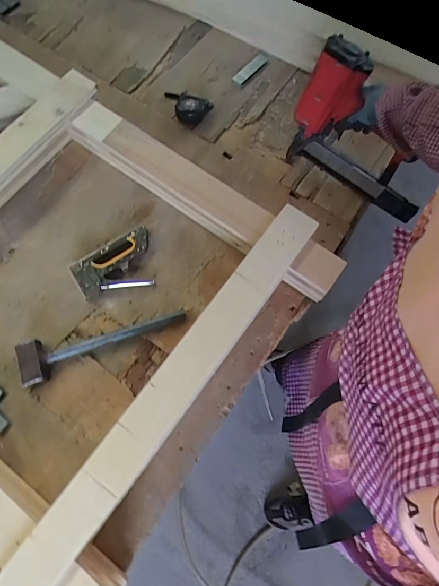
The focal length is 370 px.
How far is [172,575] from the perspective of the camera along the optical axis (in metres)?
1.12

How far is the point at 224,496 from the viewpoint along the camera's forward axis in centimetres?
119.3

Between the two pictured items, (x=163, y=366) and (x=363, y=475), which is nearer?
(x=363, y=475)

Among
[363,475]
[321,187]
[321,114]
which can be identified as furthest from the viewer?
[321,187]

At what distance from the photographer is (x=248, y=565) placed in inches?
44.83

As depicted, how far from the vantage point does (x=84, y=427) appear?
66.1 centimetres

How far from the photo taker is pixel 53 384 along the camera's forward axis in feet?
2.24

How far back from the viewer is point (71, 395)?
679mm

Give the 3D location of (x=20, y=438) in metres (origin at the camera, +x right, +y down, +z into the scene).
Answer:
(-0.347, 0.254, 0.649)

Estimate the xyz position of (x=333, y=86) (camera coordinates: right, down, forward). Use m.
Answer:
(0.212, -0.384, 0.693)

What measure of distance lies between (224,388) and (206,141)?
1.839ft

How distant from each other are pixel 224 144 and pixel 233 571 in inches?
48.01

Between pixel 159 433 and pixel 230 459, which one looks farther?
pixel 230 459

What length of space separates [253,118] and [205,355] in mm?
615

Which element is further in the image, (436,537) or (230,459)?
(230,459)

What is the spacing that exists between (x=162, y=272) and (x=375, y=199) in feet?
1.57

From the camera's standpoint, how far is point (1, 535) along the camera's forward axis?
54.3 centimetres

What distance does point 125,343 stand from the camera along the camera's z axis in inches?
28.19

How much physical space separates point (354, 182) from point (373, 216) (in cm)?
58.5

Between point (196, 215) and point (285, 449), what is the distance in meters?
0.89

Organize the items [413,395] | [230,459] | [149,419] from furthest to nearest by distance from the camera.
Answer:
[230,459] > [149,419] > [413,395]

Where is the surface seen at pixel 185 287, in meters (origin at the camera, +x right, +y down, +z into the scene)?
(-0.068, -0.010, 0.754)

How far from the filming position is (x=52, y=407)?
67.1cm
